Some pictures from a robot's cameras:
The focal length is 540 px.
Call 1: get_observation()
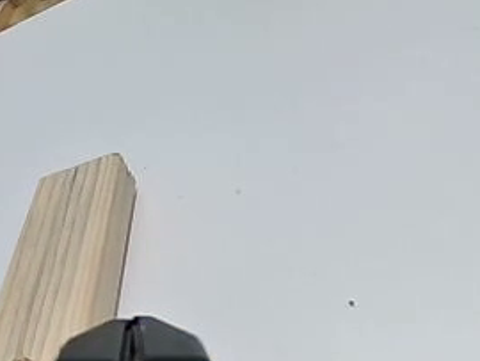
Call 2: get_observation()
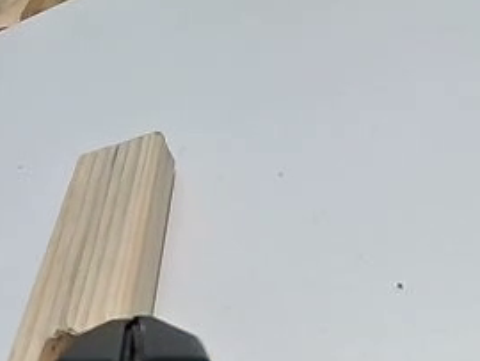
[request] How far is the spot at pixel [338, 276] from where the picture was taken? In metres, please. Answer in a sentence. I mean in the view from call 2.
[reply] It's 0.171 m away.
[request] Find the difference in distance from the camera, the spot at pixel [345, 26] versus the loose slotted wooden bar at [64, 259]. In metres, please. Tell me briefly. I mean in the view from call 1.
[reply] About 0.120 m further away.
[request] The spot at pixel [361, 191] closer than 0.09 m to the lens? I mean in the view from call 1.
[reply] no
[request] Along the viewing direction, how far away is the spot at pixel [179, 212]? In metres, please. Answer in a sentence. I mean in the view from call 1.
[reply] That's 0.209 m.
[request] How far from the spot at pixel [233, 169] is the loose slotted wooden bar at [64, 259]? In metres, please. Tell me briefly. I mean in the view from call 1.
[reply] approx 0.080 m
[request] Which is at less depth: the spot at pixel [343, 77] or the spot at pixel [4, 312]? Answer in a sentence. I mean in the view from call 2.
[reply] I'd say the spot at pixel [4, 312].
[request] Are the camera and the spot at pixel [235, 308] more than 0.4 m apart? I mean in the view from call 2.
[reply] no
